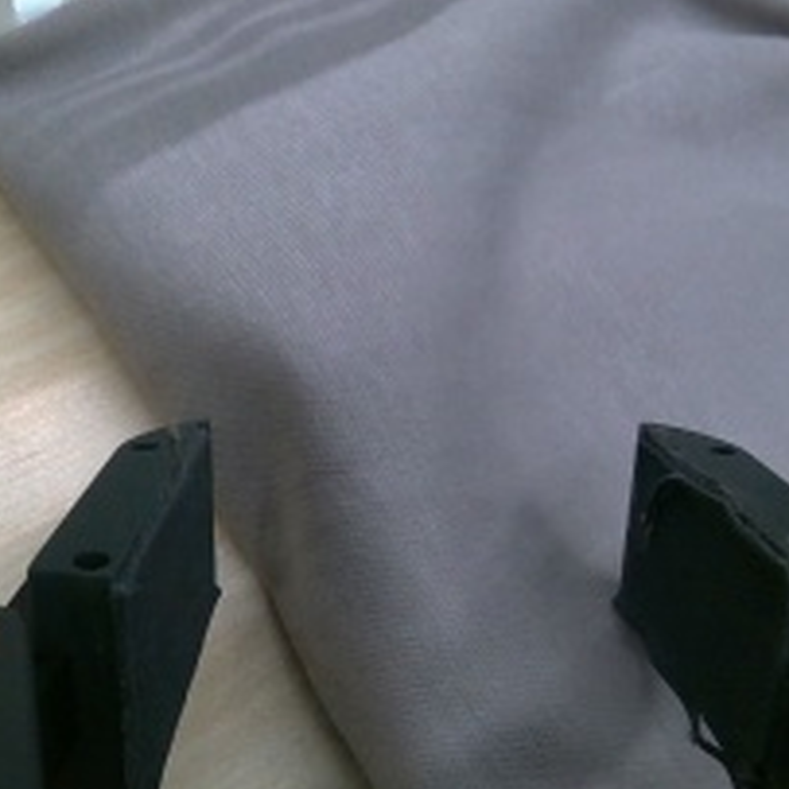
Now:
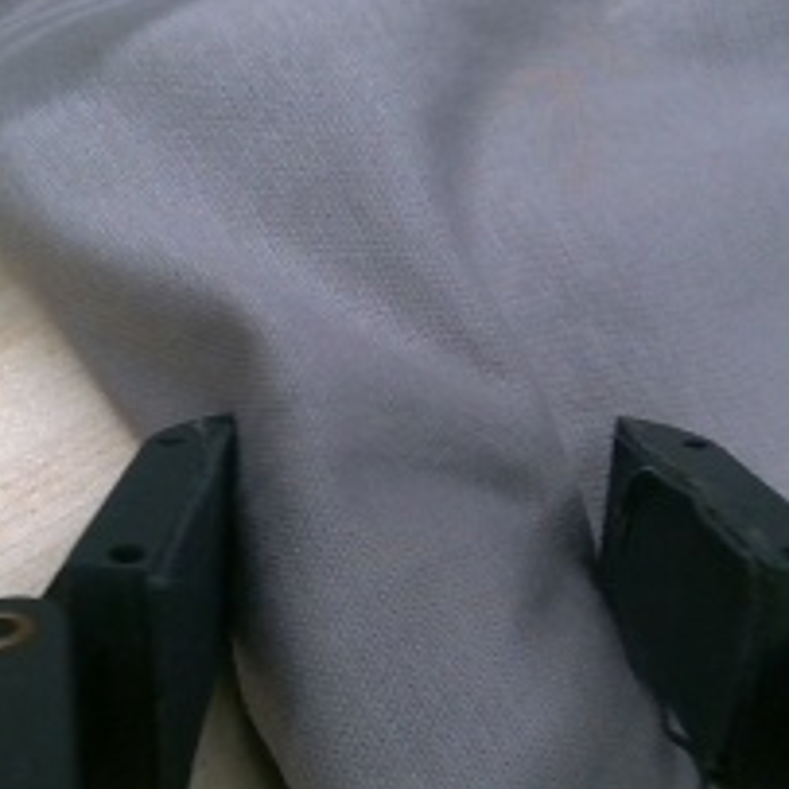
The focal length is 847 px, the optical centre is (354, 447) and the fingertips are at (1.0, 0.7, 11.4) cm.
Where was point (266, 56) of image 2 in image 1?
[340, 128]
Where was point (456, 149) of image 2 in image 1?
[503, 214]
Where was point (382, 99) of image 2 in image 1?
[439, 170]
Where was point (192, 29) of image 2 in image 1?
[275, 104]
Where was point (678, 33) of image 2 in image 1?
[663, 117]
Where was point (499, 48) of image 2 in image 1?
[532, 126]
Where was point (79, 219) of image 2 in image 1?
[170, 266]
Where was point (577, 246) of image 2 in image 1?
[607, 296]
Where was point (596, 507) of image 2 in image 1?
[617, 514]
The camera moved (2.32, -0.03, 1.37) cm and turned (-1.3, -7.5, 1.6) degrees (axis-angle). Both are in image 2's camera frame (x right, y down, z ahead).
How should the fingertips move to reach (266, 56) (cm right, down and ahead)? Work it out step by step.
In image 1: (340, 128)
Lens distortion: small
Without the rotation = (340, 128) rotated by (1.3, 7.5, -1.6) degrees = (442, 103)
Parallax in x = 442 − 266 = 176 px
Pixels from centre = 442 − 354 = 88 px
Depth = (focal length × move right − pixels from centre × move ahead) ÷ parallax = (847 × 2.32 − 88 × 1.37) ÷ 176 = (1965.04 − 120.56) ÷ 176 = 1844.48 ÷ 176 = 10.5 cm
Right of the camera = (x − centre x) × depth ÷ focal length = (266 − 354) × 10.5 ÷ 847 = -1.1 cm
Down from the camera = (y − centre y) × depth ÷ focal length = (56 − 447) × 10.5 ÷ 847 = -4.8 cm
Offset = (right, down, depth) − fingertips = (-1.1, -4.8, 10.5) − (1.0, 0.7, 11.4) = (-2.1, -5.5, -0.9) cm
Would the fingertips close on that exact spot? no
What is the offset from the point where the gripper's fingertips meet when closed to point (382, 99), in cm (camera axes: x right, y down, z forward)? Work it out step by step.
In image 1: (439, 170)
Lens distortion: small
Without the rotation = (439, 170) rotated by (1.3, 7.5, -1.6) degrees = (546, 138)
Parallax in x = 546 − 382 = 164 px
Pixels from centre = 546 − 354 = 192 px
Depth = (focal length × move right − pixels from centre × move ahead) ÷ parallax = (847 × 2.32 − 192 × 1.37) ÷ 164 = (1965.04 − 263.04) ÷ 164 = 1702 ÷ 164 = 10.4 cm
Right of the camera = (x − centre x) × depth ÷ focal length = (382 − 354) × 10.4 ÷ 847 = 0.3 cm
Down from the camera = (y − centre y) × depth ÷ focal length = (99 − 447) × 10.4 ÷ 847 = -4.3 cm
Offset = (right, down, depth) − fingertips = (0.3, -4.3, 10.4) − (1.0, 0.7, 11.4) = (-0.7, -5.0, -1.0) cm
Would the fingertips close on that exact spot? no
